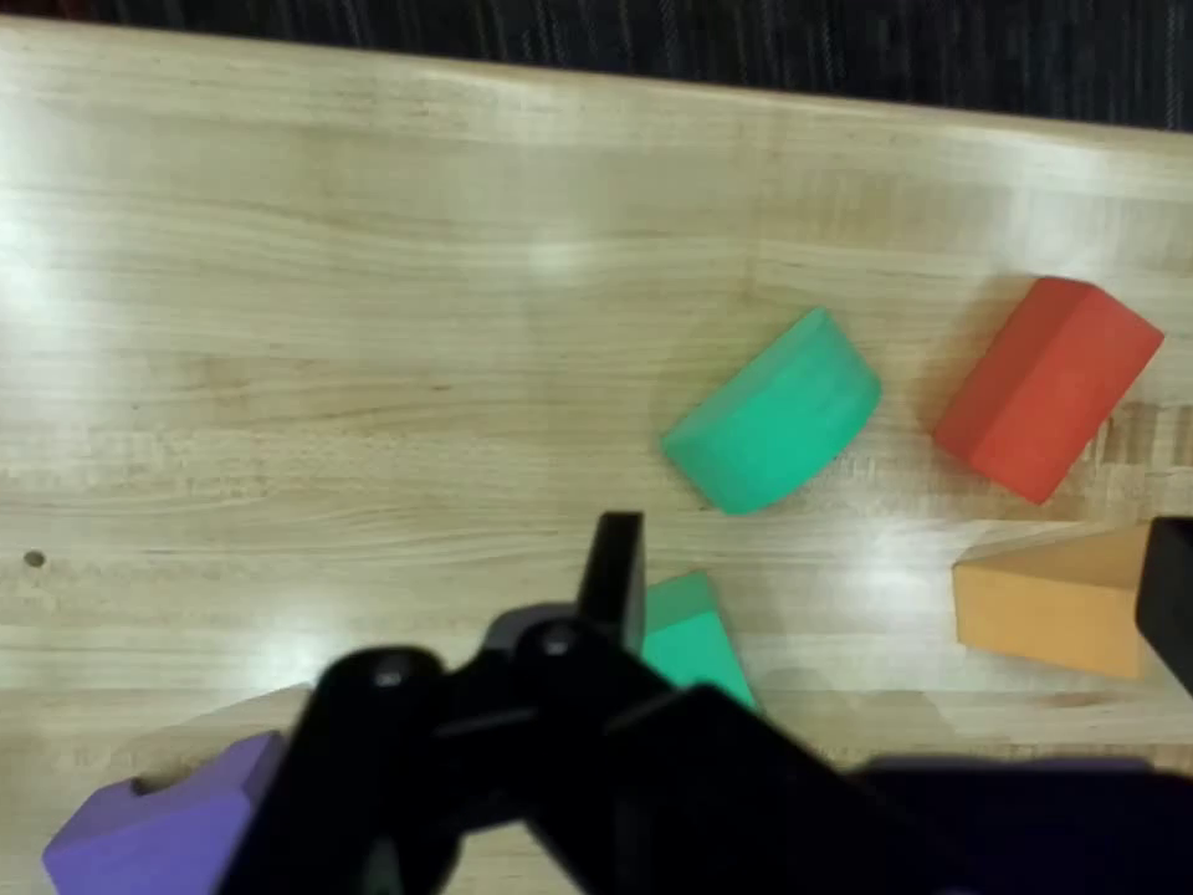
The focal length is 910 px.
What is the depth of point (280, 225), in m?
0.315
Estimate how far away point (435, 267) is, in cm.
32.5
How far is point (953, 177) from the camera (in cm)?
33.9
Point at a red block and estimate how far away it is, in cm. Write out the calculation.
Position in the image: (1049, 393)
Edges: (979, 474), (1110, 295)
Size in the image = sqrt((1110 - 979)**2 + (474 - 295)**2) = 222 px
True size ~ 7.7 cm
Distance = focal length * true size / size in the image = 910 * 7.7 / 222 = 31.6 cm
